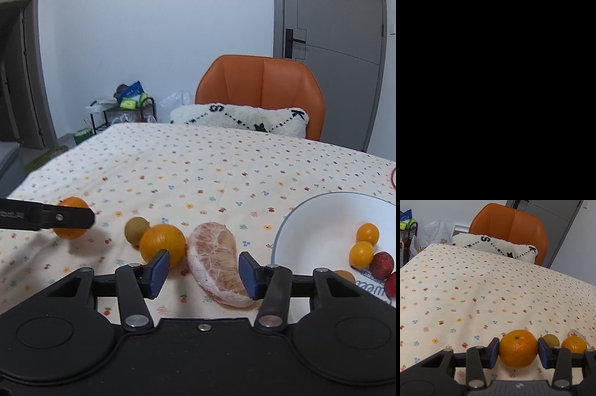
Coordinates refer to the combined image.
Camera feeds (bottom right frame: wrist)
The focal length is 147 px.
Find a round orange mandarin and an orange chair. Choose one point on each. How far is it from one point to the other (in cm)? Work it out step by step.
Round orange mandarin: at (518, 348), depth ≈ 13.0 cm
Orange chair: at (511, 228), depth ≈ 79.0 cm
Offset across the image ≈ 50.9 cm
Depth offset = 79.0 − 13.0 = 66.0 cm
Distance = √(offset across the image² + depth offset²) = √(50.9² + 66.0²) = 83.3 cm
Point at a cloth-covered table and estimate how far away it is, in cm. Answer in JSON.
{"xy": [462, 297], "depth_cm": 22.6}
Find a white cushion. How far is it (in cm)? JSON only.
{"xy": [497, 248], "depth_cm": 68.6}
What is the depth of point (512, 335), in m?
0.142
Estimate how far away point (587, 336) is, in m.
0.270
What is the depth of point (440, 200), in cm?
115.0
